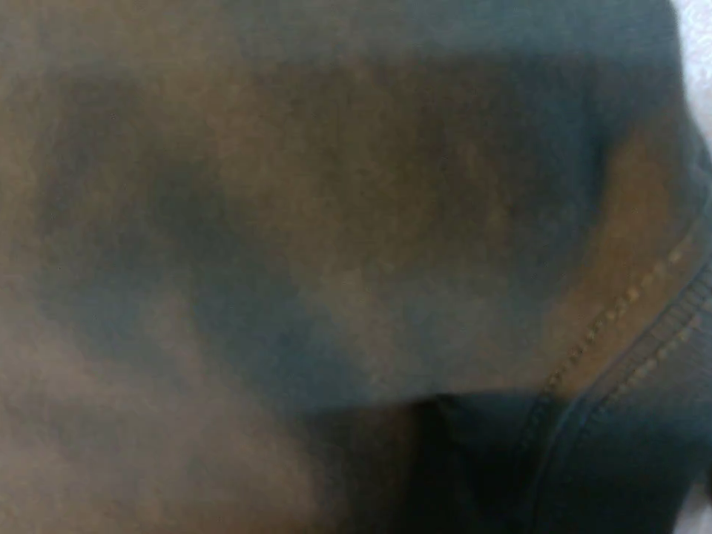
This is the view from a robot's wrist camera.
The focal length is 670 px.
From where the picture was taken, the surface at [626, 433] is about 109 mm away.
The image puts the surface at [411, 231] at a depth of 110 mm.
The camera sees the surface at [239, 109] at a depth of 106 mm.
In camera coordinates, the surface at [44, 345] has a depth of 116 mm.
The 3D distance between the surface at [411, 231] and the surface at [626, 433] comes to 47 mm.
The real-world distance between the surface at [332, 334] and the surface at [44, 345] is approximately 50 mm.
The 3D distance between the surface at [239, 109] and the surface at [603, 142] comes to 57 mm.
